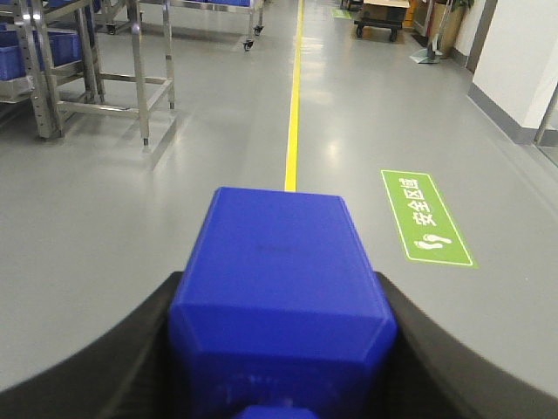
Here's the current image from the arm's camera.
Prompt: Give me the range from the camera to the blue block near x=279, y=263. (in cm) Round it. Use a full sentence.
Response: In camera coordinates, the blue block near x=279, y=263 has a depth of 11 centimeters.

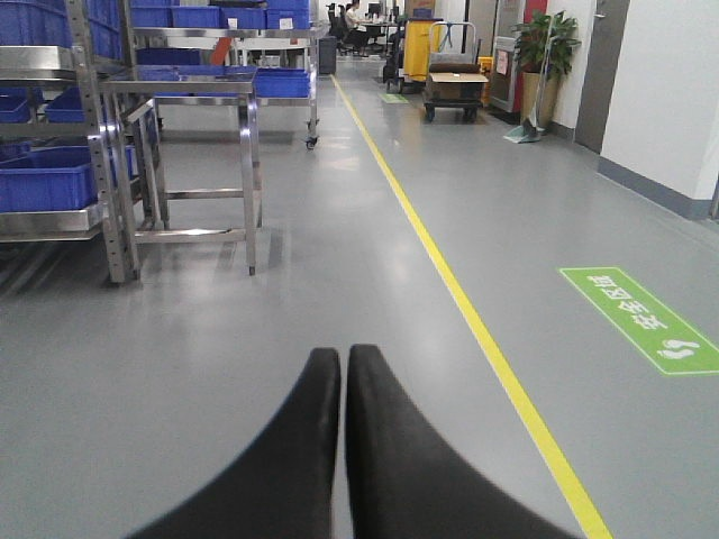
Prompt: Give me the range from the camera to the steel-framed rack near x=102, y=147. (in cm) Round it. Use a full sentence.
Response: In camera coordinates, the steel-framed rack near x=102, y=147 has a depth of 198 centimeters.

